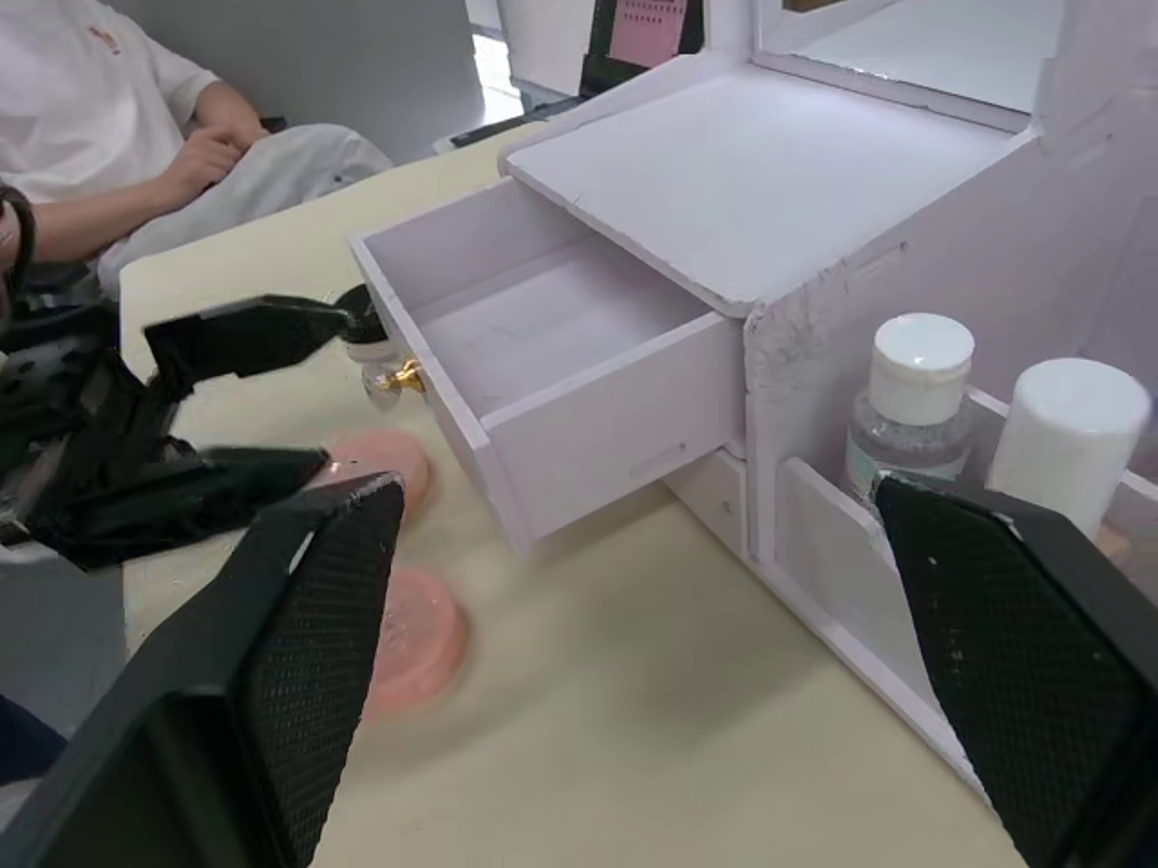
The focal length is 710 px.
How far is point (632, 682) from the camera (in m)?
0.242
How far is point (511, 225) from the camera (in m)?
0.293
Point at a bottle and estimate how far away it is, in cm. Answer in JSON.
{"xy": [911, 425], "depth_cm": 17.9}
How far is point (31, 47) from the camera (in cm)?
94.9
